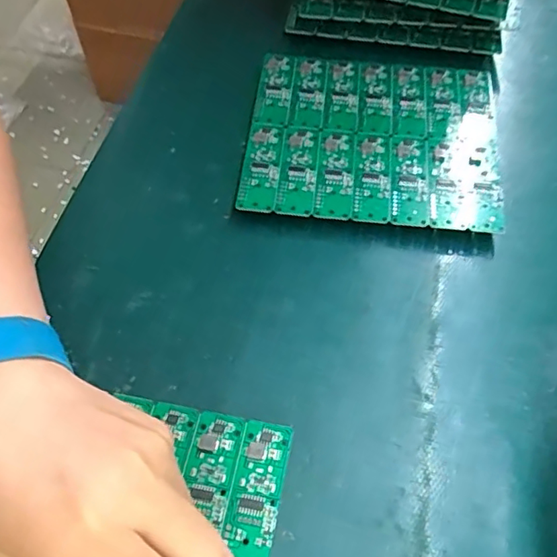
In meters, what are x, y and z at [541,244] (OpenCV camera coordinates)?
(0.152, -0.018, 0.312)

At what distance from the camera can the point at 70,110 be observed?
1.36 meters

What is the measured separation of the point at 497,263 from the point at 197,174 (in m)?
0.19

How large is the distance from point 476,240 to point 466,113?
87 millimetres

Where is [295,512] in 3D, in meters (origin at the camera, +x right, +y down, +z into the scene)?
(0.008, 0.103, 0.224)

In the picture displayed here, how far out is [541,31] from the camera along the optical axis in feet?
1.34

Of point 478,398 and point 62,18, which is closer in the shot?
point 478,398

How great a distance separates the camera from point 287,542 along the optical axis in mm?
218

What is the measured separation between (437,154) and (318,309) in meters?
0.13

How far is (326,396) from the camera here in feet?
0.85

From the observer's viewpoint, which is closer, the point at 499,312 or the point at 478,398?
the point at 478,398

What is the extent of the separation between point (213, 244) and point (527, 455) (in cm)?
19.5

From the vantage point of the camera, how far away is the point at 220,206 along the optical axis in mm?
322

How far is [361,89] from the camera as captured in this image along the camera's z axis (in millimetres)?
363

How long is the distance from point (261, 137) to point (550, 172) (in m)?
0.18

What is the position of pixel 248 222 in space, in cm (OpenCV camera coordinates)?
(-1.7, -3.1, 31.6)

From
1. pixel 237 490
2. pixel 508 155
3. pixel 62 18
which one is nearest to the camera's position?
pixel 237 490

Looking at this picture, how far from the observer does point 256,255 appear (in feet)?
0.99

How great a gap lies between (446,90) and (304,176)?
0.397 feet

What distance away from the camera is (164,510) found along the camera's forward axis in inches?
6.12

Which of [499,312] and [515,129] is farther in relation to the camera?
[515,129]

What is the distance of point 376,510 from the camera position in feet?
0.73

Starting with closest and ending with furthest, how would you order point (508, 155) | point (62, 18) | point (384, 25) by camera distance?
point (508, 155), point (384, 25), point (62, 18)
